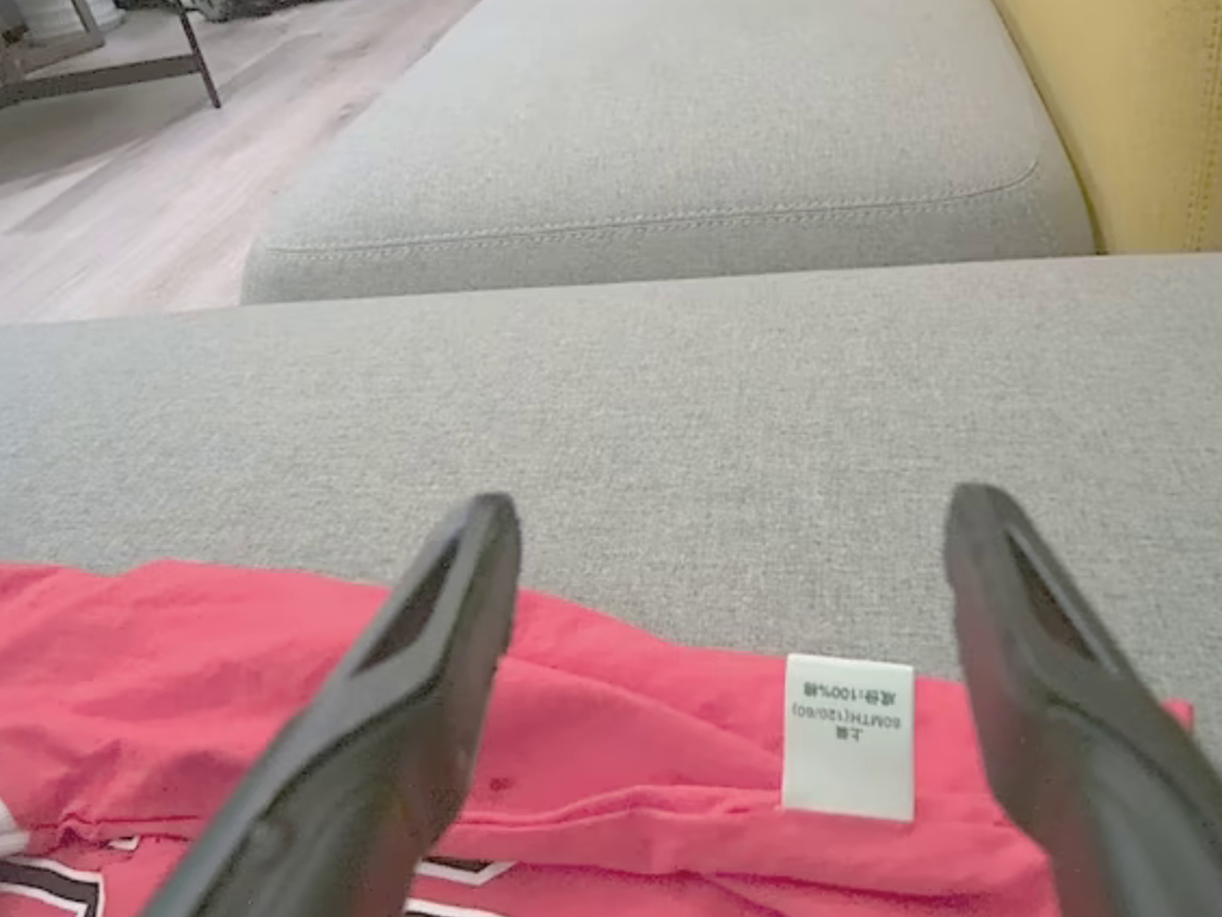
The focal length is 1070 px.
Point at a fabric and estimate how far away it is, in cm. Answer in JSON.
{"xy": [654, 143], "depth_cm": 69.0}
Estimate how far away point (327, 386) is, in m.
0.430
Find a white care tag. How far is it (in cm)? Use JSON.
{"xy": [846, 695], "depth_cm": 21.0}
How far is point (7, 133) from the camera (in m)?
2.345
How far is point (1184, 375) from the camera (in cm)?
36.1
